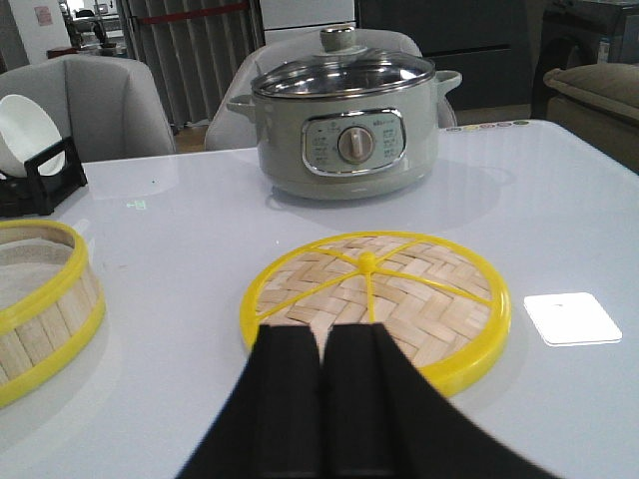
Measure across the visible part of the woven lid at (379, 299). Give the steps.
Physical size ≈ 21.2 cm
Edge pixels: (265, 271), (508, 332)
Apparent size = √((508 - 265)² + (332 - 271)²) = 251 px
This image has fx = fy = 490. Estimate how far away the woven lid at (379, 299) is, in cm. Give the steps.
Depth = focal length · physical size / apparent size = 490 · 21.2 / 251 = 41.4 cm
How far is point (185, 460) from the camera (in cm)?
30.6
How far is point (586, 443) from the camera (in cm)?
28.9
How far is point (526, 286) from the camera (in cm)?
42.9
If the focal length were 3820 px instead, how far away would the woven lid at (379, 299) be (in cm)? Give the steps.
Depth = focal length · physical size / apparent size = 3820 · 21.2 / 251 = 322.6 cm
